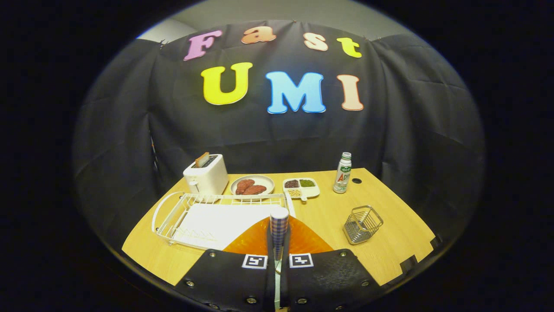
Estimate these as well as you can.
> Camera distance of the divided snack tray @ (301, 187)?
23.7 inches
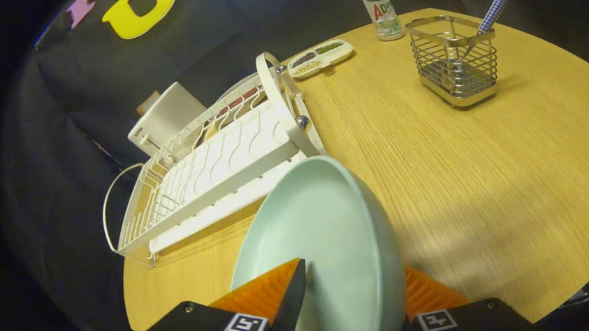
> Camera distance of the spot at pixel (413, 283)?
3.4 inches
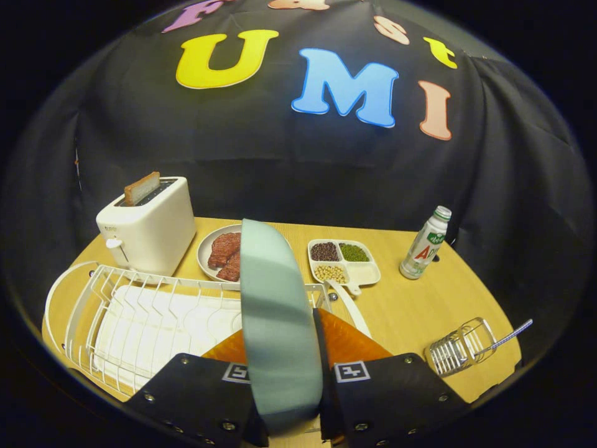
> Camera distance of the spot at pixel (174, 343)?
7.9 inches
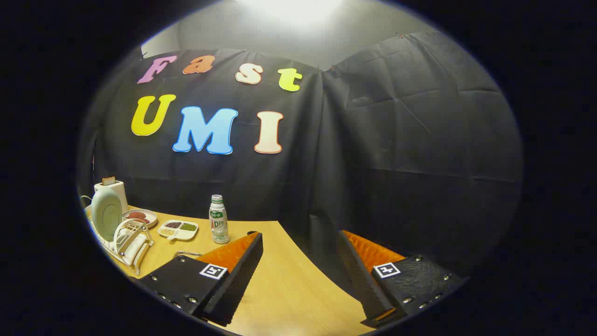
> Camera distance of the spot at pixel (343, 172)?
34.8 inches
